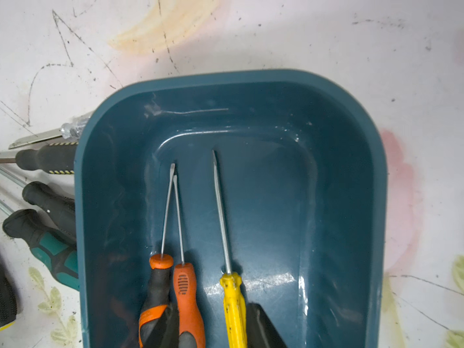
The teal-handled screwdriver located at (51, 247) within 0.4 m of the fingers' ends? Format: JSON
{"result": true}
